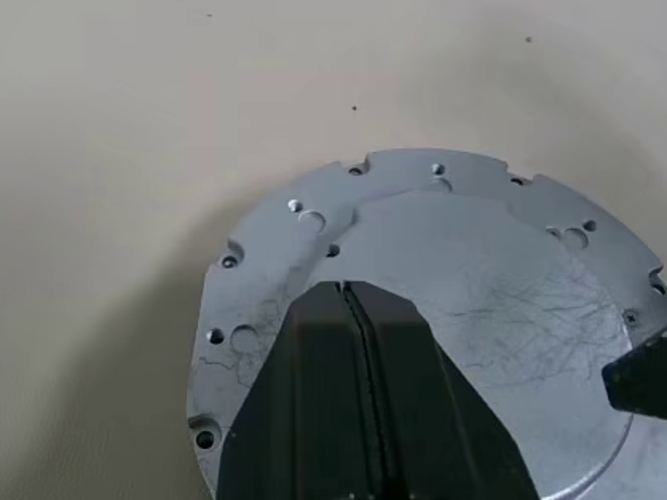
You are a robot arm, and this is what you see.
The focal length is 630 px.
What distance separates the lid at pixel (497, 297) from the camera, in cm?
Roughly 11.3 centimetres.
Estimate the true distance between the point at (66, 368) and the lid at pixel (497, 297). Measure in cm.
Roughly 9.0 centimetres.
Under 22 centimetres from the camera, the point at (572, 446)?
Yep.
